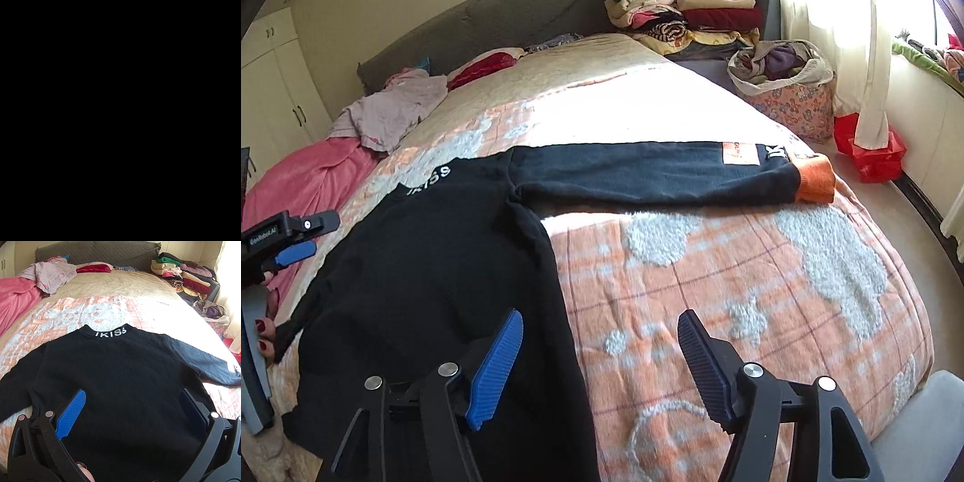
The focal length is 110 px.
Question: camera distance: the collar @ (111, 333) less than point (214, 336)?
A. No
B. Yes
Answer: B. Yes

Question: Let me know the depth of point (207, 301).
A. 107 cm
B. 76 cm
Answer: A. 107 cm

Question: Under 10 cm from the camera, point (91, 413)?
A. No
B. Yes
Answer: A. No

Question: How far is point (214, 336) to point (136, 381)?
A. 20 cm
B. 49 cm
C. 31 cm
D. 77 cm
Answer: B. 49 cm

Question: What's the depth of point (94, 441) in this frame?
A. 14 cm
B. 30 cm
C. 7 cm
D. 3 cm
Answer: A. 14 cm

Question: Distance from the collar @ (111, 333) to point (196, 293)?
A. 332 cm
B. 671 cm
C. 165 cm
D. 82 cm
Answer: C. 165 cm

Question: What depth would a depth sensor at the camera report for point (196, 293)?
A. 33 cm
B. 62 cm
C. 116 cm
Answer: C. 116 cm

